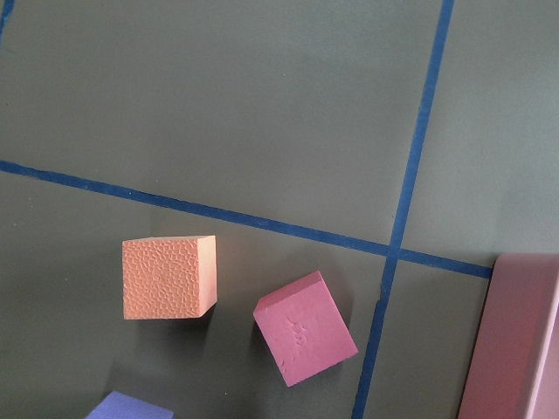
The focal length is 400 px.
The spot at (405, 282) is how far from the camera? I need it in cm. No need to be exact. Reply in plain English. That's 36 cm.
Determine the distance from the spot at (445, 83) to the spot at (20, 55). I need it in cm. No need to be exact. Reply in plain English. I get 40 cm.
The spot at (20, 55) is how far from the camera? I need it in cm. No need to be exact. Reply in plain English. I'd say 38 cm.
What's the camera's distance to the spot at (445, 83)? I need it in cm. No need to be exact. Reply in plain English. Roughly 36 cm.
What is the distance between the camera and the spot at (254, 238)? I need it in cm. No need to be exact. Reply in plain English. The depth is 37 cm.
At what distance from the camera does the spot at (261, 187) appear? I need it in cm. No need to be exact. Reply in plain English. About 37 cm from the camera.
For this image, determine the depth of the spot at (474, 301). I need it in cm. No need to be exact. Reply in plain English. Somewhere near 36 cm.
